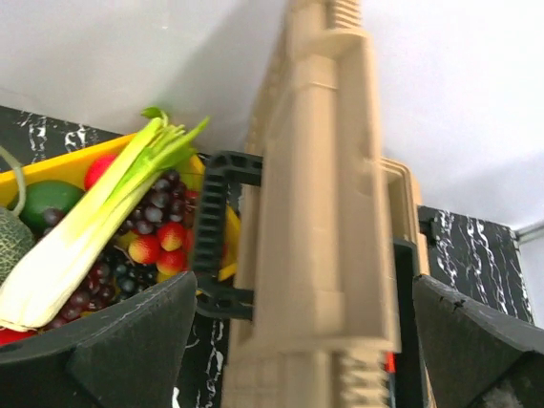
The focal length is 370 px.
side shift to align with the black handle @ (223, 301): Left by 2.4 in.
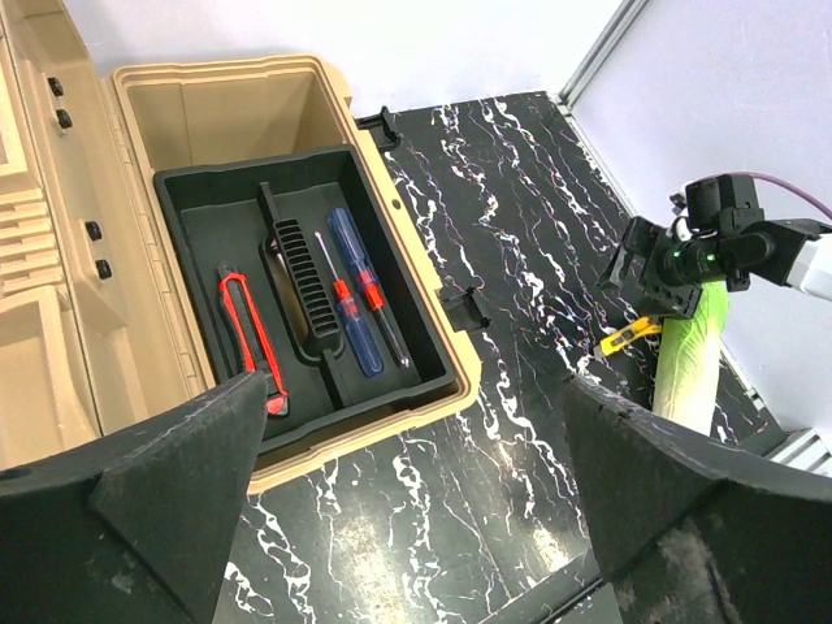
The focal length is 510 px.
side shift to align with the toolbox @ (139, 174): Left by 10.1 in.
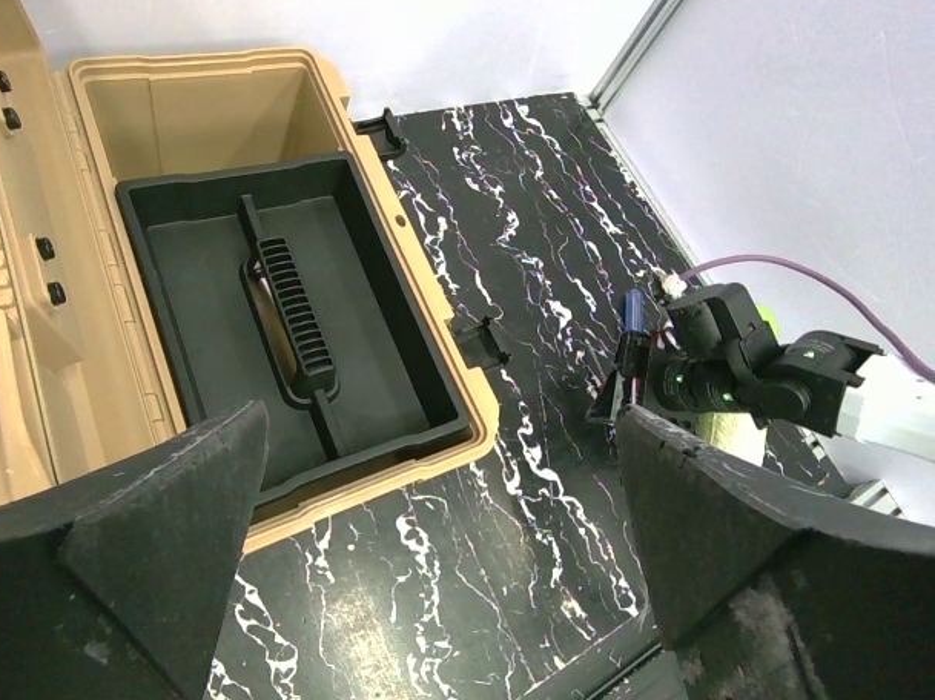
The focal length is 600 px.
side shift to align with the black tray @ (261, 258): Left by 5.9 in.
